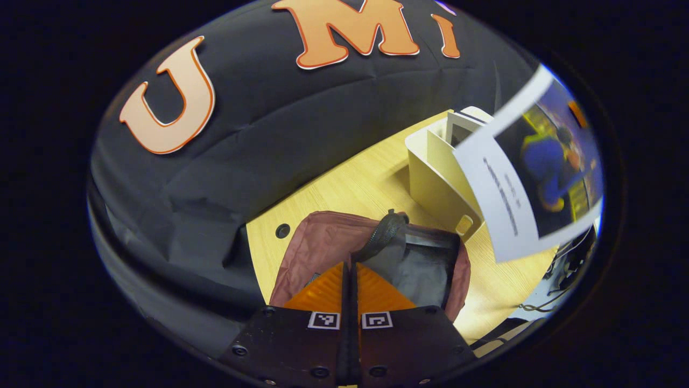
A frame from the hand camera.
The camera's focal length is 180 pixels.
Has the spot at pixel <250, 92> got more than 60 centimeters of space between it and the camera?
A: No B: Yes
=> A: No
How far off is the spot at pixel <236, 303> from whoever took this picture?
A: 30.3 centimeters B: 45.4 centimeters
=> B: 45.4 centimeters
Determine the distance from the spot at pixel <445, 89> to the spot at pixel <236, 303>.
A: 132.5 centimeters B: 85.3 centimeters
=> A: 132.5 centimeters
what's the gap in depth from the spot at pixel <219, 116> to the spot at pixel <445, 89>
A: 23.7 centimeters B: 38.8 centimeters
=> A: 23.7 centimeters
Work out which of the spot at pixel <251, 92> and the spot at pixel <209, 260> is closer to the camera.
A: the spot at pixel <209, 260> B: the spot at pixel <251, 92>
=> B: the spot at pixel <251, 92>
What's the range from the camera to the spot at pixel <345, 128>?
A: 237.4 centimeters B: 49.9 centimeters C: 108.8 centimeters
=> B: 49.9 centimeters
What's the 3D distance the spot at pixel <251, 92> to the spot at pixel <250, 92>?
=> 0.4 centimeters
